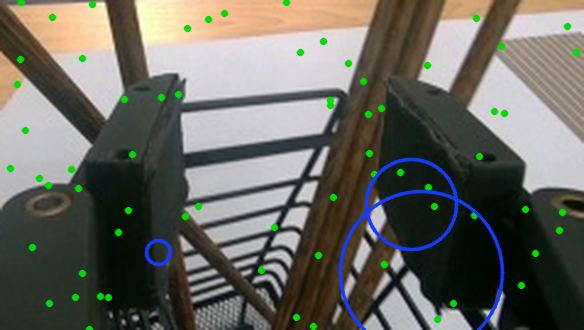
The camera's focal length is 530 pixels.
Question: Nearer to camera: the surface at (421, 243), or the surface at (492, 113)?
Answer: the surface at (421, 243)

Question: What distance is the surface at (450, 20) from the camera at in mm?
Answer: 527 mm

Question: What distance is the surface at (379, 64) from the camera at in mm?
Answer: 170 mm

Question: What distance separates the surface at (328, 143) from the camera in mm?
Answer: 174 mm

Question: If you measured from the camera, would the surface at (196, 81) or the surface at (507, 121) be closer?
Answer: the surface at (196, 81)

